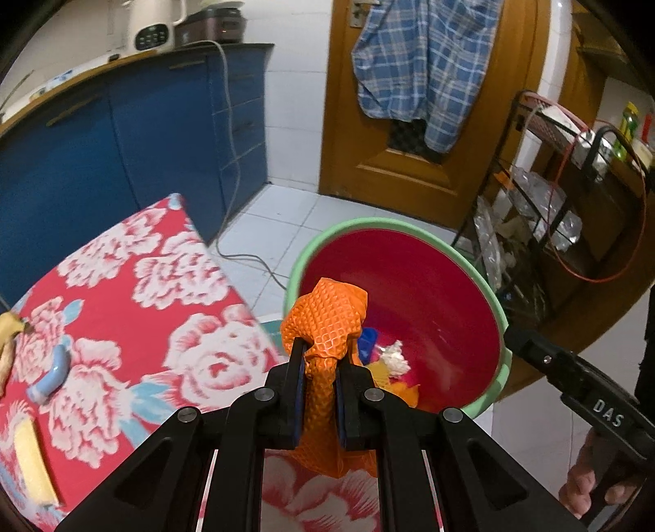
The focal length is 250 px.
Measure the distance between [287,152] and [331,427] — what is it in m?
1.294

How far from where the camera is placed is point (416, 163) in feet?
3.244

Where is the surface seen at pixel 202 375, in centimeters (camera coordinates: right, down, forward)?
(-8.5, 6.9, 15.7)

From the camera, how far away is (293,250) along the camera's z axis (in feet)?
3.351

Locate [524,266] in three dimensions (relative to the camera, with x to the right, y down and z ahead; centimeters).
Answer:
(41.8, -2.9, 39.7)

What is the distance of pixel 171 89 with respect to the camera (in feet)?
1.548

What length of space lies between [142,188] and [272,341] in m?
0.670

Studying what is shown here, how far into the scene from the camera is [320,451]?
0.278ft

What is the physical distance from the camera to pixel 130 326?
0.173 metres

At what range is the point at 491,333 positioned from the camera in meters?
0.241

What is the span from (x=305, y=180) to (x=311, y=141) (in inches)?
9.04

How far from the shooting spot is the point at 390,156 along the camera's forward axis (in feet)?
3.310

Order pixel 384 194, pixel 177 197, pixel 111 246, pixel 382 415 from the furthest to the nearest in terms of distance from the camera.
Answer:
pixel 384 194, pixel 177 197, pixel 111 246, pixel 382 415

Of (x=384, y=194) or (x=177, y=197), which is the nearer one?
(x=177, y=197)

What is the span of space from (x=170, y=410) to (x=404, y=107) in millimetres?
1052

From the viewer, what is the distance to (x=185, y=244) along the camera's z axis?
240mm

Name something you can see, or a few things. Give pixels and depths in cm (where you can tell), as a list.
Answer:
- crumpled orange plastic mesh net [325, 323]
- red floral-cloth worktop [122, 310]: 18.1 cm
